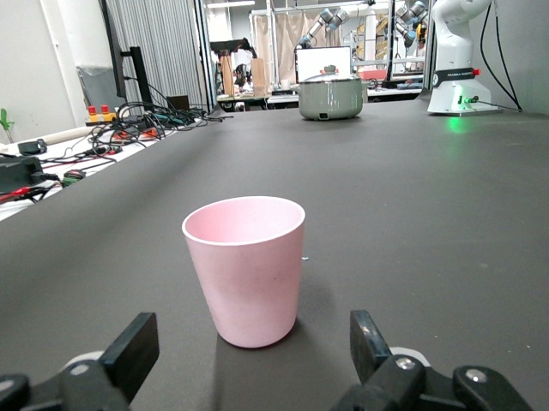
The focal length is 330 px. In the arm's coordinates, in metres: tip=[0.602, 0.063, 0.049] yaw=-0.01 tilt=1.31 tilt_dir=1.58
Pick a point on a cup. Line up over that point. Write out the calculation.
Cup: at (246, 268)
Spot straight below the gripper: (265, 399)
Gap right in the picture ≈ -0.004 m
Gap up in the picture ≈ 0.026 m
Picture right, in the arm's axes = (cos(yaw), sin(yaw)) = (cos(-0.01), sin(-0.01)) = (1.000, -0.010)
Picture up, in the arm's axes = (-sin(yaw), cos(yaw)) = (0.010, 1.000)
Move = gap right × picture right + gap up × picture up = -0.004 × (1.000, -0.010) + 0.026 × (0.010, 1.000) = (-0.004, 0.026) m
Goal = tip + move = (0.602, 0.063) + (-0.004, 0.026) = (0.598, 0.089) m
Length of the move = √((-0.004)² + 0.026²) = 0.026 m
Already lined up (within 0.02 m)? 0.026 ≥ 0.02, so no
